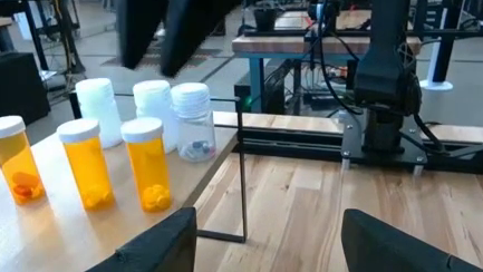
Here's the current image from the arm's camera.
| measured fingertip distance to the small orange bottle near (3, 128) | 22.2 centimetres. |
